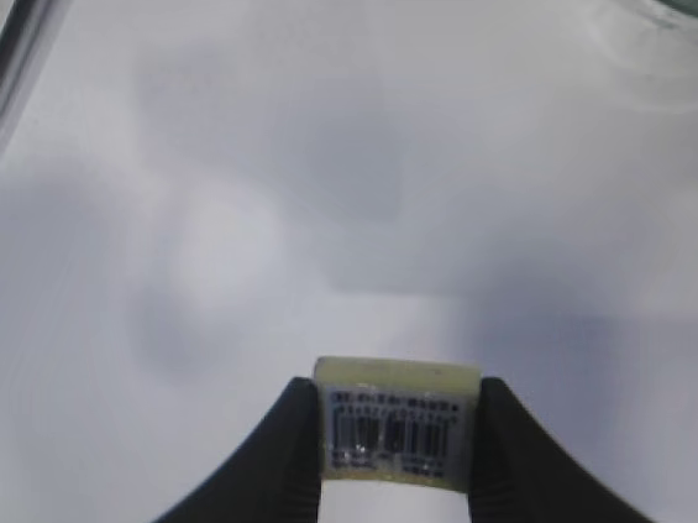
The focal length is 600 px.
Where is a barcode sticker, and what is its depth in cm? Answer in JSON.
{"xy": [399, 418], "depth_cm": 11.1}
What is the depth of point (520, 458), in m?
0.09
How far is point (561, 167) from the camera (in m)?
0.15
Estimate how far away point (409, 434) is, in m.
0.11
